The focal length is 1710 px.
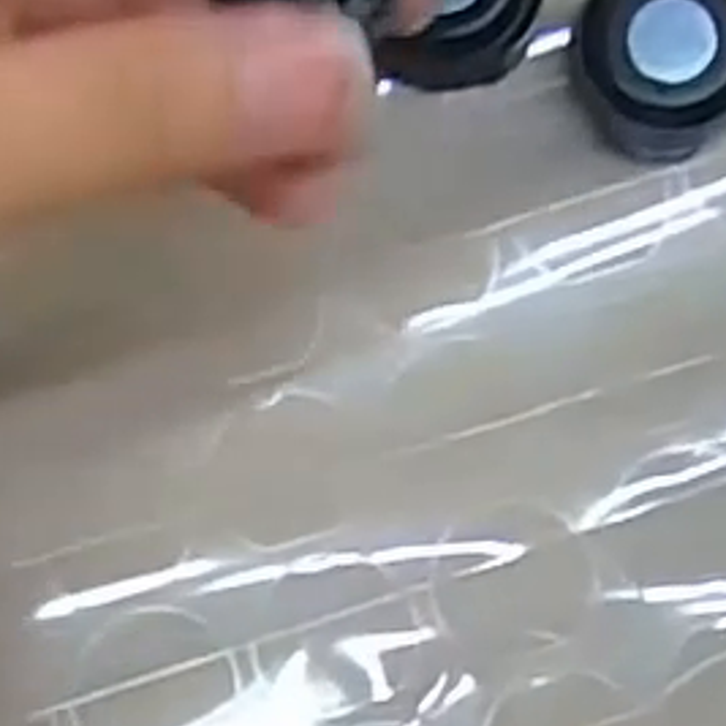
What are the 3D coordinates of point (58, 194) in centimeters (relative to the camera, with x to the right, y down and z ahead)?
(-3.0, -1.7, 17.1)

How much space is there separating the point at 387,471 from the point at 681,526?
4.8cm

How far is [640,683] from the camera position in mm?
259

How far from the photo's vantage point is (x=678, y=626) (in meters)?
0.261

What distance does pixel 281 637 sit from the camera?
0.268m

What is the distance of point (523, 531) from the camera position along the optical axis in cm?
26.9

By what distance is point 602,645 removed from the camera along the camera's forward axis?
26.1 centimetres

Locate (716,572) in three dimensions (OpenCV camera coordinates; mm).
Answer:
(55, 33, 263)

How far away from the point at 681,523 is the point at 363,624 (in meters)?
0.052

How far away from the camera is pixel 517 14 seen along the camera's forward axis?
0.271 metres

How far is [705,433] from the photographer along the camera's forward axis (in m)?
0.270

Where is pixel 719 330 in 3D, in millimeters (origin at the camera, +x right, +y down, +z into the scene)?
(57, -5, 272)

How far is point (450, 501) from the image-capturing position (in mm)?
274

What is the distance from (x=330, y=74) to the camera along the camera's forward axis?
176 millimetres
